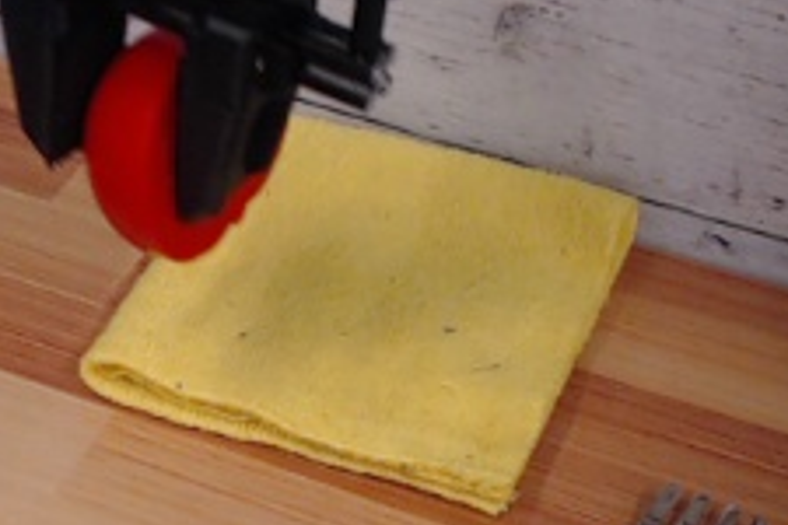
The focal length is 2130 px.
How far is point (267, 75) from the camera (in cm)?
40.9
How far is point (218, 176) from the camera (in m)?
0.426
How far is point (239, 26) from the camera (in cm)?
40.2
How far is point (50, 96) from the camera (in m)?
0.439
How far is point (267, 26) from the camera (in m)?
0.402
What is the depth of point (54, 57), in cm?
43.4
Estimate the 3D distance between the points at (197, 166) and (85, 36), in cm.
3.9
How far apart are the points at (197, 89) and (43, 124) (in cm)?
4.5
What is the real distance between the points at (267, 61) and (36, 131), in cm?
6.3
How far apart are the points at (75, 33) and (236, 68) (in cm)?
4.8
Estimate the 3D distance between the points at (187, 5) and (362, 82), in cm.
3.9
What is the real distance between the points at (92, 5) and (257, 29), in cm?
5.1
